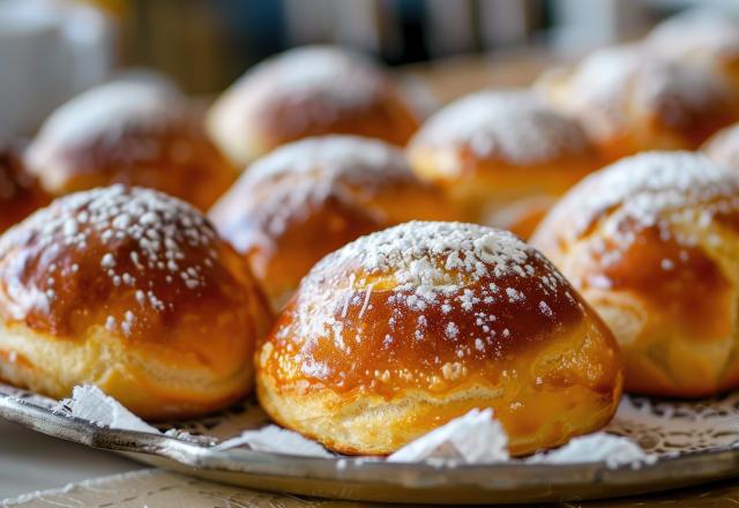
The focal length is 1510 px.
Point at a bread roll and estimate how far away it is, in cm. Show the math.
Location: (437, 343)
Edges: (260, 346), (613, 343)
Size in the image = sqrt((613 - 260)^2 + (346 - 343)^2) = 353 px
True size ≈ 9.2 cm
Distance from the camera = focal length * true size / size in the image = 1510 * 9.2 / 353 = 39.4 cm
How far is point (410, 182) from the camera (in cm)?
53.2
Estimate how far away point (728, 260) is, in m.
0.444
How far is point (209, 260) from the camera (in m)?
0.438
